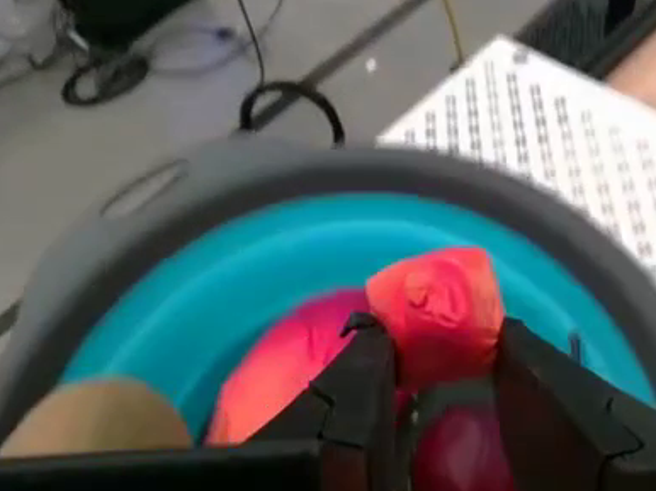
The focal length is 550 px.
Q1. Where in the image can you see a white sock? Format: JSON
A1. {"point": null}

